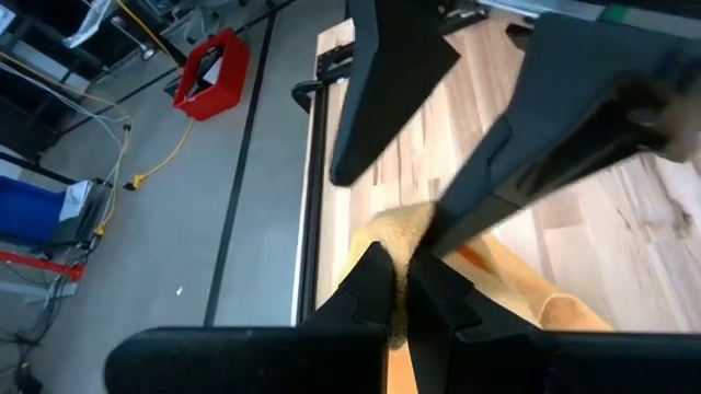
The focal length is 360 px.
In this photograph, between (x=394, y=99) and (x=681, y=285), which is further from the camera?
(x=681, y=285)

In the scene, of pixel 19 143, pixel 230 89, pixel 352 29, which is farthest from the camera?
pixel 19 143

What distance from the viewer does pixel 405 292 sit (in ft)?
0.29

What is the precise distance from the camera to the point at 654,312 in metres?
0.33

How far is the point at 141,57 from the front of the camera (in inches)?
167.10

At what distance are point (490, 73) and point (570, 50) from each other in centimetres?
52.0

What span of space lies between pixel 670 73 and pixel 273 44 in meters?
3.00

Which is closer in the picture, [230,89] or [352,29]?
[352,29]

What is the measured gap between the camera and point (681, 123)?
8.7 cm

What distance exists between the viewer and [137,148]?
124.88 inches

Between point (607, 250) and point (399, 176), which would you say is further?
point (399, 176)

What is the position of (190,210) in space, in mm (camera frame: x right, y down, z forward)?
(-1072, 67, 2316)

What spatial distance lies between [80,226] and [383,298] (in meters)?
3.48

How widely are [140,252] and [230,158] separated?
889 mm

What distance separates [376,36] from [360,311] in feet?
0.34

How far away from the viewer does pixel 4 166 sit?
2.99m

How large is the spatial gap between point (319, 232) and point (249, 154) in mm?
1819

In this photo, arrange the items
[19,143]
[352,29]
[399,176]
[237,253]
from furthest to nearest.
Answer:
[19,143], [237,253], [352,29], [399,176]

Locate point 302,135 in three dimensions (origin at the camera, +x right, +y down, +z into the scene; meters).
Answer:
(-0.297, -0.382, 2.076)

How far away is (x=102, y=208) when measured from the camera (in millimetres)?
2939

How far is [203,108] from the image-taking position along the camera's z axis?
2.65 meters

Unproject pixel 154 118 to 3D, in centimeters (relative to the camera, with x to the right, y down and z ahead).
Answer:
(-184.0, -75.8, 326.0)

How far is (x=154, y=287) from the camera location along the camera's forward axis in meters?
2.13
